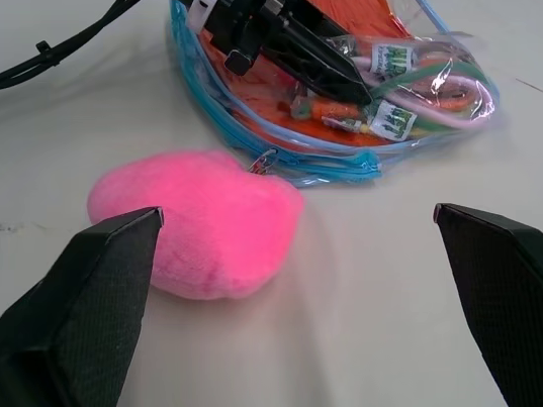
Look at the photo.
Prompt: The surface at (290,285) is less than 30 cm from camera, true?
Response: yes

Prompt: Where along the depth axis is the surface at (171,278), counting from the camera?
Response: 15.4 cm

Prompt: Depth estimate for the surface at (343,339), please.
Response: 19.0 cm

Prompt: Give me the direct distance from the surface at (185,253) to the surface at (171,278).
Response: 1.2 cm

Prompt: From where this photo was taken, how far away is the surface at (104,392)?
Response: 7.0 cm

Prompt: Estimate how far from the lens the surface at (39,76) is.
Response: 27.7 cm

